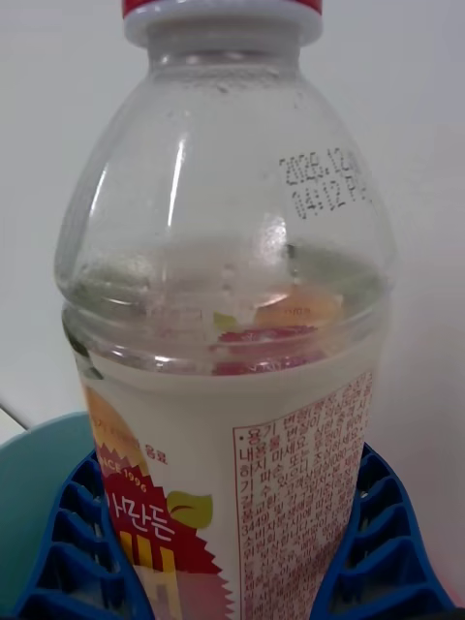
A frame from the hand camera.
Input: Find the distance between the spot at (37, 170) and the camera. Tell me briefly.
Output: 33.7 cm, roughly.
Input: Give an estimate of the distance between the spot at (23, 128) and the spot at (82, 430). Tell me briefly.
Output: The distance is about 26.7 cm.
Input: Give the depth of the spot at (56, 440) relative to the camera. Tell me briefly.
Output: 32.1 cm or so.
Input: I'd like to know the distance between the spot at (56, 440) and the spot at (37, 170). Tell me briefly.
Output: The distance is about 23.8 cm.
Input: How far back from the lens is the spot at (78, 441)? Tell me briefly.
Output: Close to 33.0 cm.
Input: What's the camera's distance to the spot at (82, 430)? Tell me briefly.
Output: Looks like 33.0 cm.
